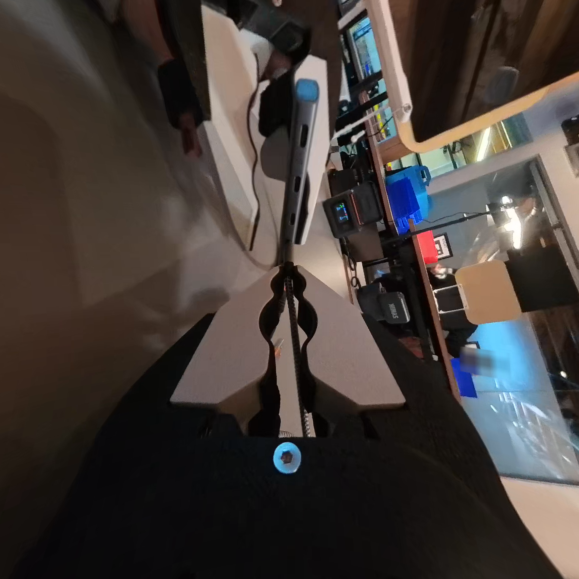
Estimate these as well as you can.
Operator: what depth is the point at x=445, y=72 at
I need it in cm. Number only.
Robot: 38.2
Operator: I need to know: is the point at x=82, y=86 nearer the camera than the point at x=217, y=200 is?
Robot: Yep
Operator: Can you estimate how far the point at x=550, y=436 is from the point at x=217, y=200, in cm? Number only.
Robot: 427.5
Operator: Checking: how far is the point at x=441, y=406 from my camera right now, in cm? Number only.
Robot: 6.4
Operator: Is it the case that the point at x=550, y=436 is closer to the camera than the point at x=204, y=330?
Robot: Nope
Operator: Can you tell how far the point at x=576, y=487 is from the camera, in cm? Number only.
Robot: 249.9
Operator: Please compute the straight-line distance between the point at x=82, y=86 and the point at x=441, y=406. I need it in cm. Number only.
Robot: 20.7
